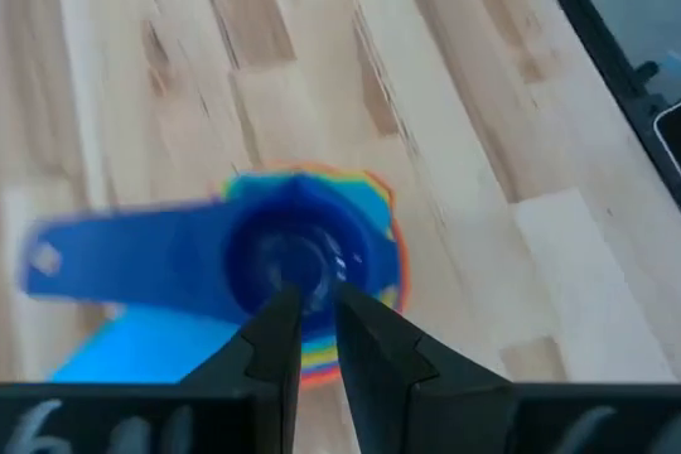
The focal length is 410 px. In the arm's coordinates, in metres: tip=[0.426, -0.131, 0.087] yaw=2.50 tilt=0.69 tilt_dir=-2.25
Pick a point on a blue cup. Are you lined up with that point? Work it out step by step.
Blue cup: pixel (300, 257)
Where the gripper would land if it went straight down: (312, 316)
Offset right in the picture ≈ -0.003 m
Offset up in the picture ≈ 0.020 m
Picture right, in the arm's axes = (cos(yaw), sin(yaw)) = (cos(2.50), sin(2.50)) = (-0.801, 0.598)
Picture up, in the arm's axes = (-sin(yaw), cos(yaw)) = (-0.598, -0.801)
Move = offset right × picture right + offset up × picture up = -0.003 × (-0.801, 0.598) + 0.020 × (-0.598, -0.801) = (-0.010, -0.018) m
Goal = tip + move = (0.426, -0.131) + (-0.010, -0.018) = (0.416, -0.149) m
Distance to move = √((-0.010)² + (-0.018)²) = 0.021 m
Lined up (within 0.02 m)? 0.021 ≥ 0.02, so no
